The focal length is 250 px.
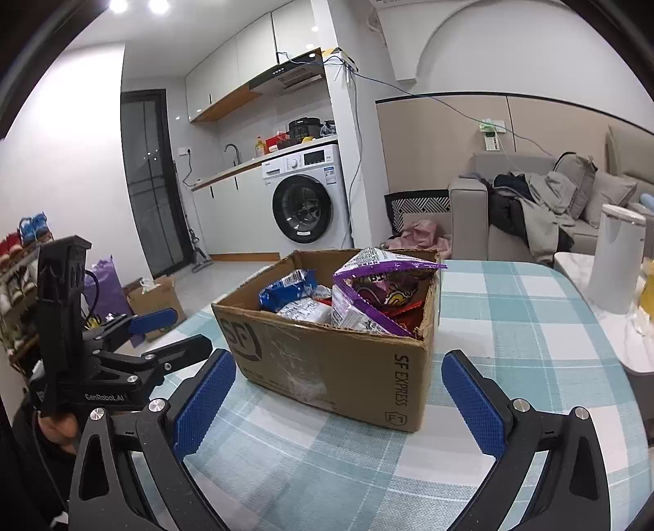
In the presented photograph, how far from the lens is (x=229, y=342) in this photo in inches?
10.62

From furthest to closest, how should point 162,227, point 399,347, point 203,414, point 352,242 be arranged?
point 162,227
point 352,242
point 399,347
point 203,414

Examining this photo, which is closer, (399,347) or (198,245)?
(399,347)

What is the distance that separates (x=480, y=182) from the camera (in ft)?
4.714

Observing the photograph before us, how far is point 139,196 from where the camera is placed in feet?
6.768

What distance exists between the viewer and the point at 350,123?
4.853 ft

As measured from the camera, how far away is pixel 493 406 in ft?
0.213

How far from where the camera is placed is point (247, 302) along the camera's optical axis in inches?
11.75

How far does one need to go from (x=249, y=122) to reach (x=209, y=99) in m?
0.666

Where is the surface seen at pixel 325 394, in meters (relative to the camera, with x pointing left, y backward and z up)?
(0.012, -0.224, -0.108)

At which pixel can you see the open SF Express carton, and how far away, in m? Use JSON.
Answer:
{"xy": [327, 368], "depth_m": 0.200}

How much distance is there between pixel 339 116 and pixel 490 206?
116.7 cm

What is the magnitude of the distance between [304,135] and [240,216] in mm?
1090

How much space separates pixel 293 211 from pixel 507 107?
223.4 centimetres

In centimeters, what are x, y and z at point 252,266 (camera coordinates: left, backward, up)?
(92.4, -258.3, 17.4)

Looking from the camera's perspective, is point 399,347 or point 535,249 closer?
point 399,347

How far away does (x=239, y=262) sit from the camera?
2.801 metres

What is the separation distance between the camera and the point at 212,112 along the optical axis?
2410 millimetres
